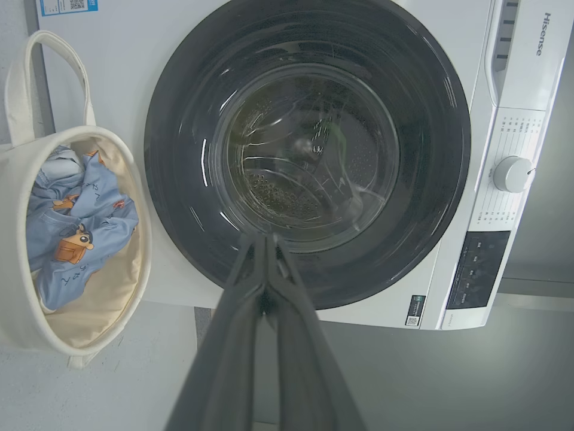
Input: farther from camera: pixel 363,314 than pixel 150,407? (yes/no)
Output: No.
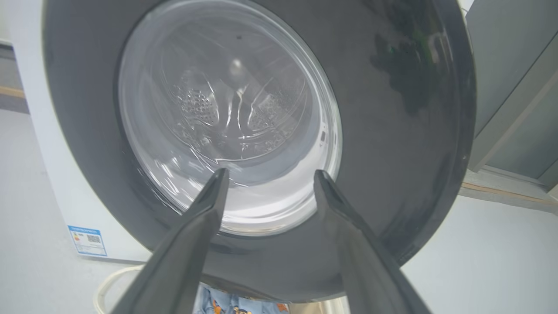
Input: farther from camera: pixel 206,303 than pixel 107,182? (yes/no)
Output: Yes.
